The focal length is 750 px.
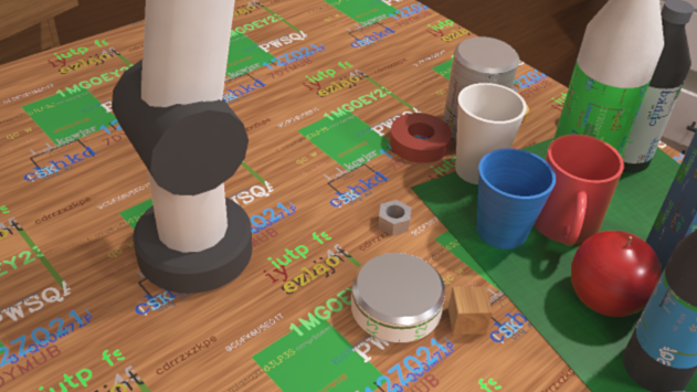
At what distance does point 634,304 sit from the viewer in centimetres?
66.0

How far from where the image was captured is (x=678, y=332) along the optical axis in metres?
0.587

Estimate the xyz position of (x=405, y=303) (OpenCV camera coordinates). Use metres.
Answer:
(0.051, 0.095, 0.659)

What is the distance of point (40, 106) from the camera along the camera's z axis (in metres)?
0.900

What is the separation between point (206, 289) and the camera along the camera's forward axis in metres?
0.697

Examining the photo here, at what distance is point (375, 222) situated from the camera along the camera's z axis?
30.81 inches

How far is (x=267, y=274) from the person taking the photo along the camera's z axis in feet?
2.372

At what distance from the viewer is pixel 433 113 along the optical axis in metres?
0.932

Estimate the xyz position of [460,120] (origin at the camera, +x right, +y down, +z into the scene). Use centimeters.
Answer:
(11.9, -8.0, 79.3)

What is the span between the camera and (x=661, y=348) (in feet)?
1.992

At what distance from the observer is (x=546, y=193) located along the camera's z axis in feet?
2.311

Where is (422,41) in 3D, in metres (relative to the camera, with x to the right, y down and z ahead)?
(0.106, -0.220, 1.058)

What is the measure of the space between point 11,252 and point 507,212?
1.561 feet
